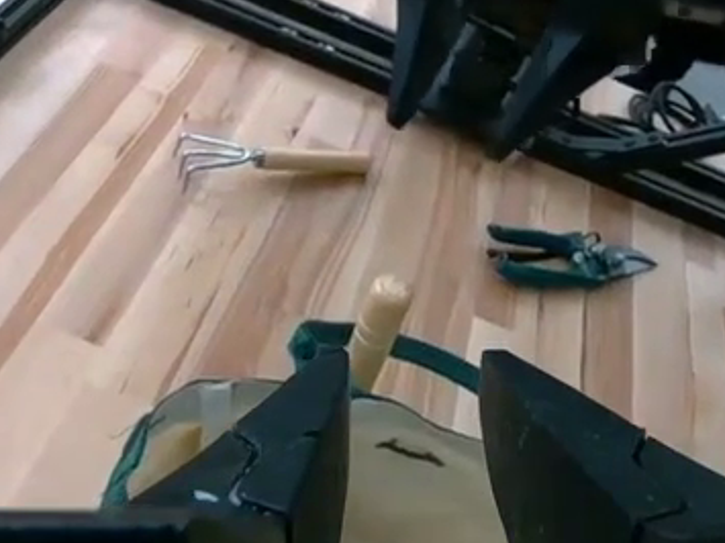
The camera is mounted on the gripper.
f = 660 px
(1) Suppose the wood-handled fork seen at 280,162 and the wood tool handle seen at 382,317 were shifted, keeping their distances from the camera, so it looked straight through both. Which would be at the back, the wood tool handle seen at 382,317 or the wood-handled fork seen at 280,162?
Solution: The wood-handled fork
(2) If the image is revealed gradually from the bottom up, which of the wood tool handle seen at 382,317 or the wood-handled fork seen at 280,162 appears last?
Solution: The wood-handled fork
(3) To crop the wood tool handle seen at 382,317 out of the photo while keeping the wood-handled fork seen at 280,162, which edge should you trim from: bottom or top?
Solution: Bottom
